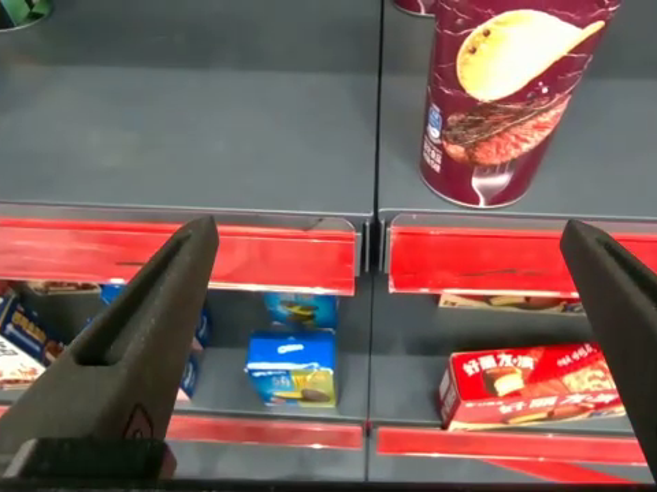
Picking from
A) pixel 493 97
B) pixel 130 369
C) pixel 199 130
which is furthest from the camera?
pixel 199 130

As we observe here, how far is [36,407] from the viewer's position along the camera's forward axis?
71 millimetres

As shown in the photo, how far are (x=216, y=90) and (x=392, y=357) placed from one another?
0.414 metres

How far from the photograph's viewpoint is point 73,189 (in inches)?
10.68

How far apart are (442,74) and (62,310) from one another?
61.9 centimetres

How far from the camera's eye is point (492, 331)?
605mm

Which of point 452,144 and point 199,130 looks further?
point 199,130

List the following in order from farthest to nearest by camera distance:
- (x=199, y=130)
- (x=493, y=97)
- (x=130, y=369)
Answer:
(x=199, y=130) → (x=493, y=97) → (x=130, y=369)

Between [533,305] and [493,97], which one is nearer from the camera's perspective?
[493,97]

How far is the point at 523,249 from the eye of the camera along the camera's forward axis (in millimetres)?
236

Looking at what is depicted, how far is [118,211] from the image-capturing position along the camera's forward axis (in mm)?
259

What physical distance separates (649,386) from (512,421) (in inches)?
19.46

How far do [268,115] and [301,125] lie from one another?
0.081 ft

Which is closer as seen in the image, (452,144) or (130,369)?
(130,369)

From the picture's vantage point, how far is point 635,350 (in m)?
0.087

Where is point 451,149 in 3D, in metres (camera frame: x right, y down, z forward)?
(0.062, -0.049, 0.221)

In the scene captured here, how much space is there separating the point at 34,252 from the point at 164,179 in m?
0.085

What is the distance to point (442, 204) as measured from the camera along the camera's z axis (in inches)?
9.60

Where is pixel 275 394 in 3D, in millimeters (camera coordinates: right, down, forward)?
(-59, 171, 520)

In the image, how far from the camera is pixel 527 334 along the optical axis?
597 mm

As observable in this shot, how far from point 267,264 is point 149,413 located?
17.3 cm

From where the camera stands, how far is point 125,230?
10.13 inches

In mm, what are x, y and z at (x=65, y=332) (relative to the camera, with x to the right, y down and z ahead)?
(-342, 114, 608)
